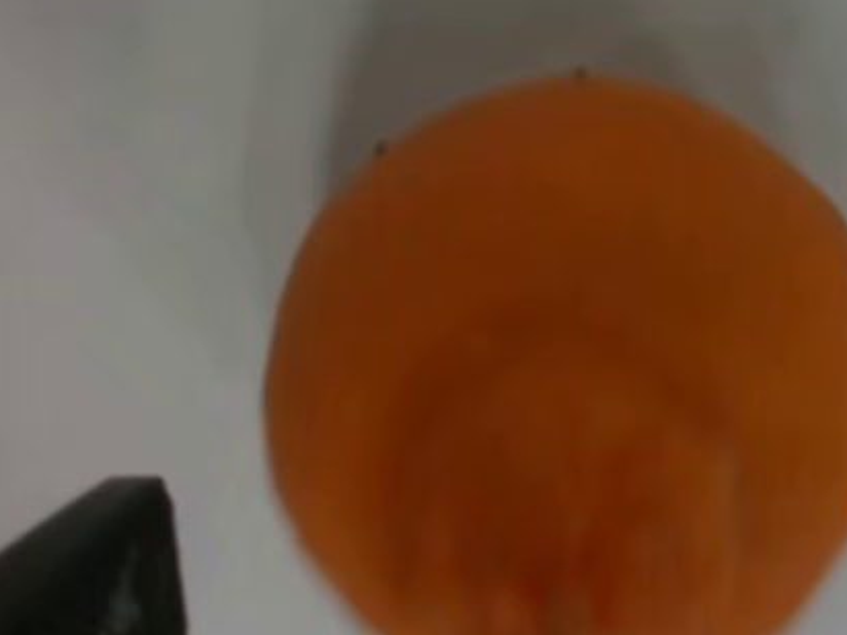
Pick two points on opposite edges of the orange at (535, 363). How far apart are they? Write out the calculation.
Real span ≈ 8.2 cm
Edges: (323, 210), (825, 572)
Span in pixels = √((825 - 323)² + (572 - 210)²) = 619 px
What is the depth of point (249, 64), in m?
0.204
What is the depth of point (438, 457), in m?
0.140
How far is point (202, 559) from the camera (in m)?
0.221
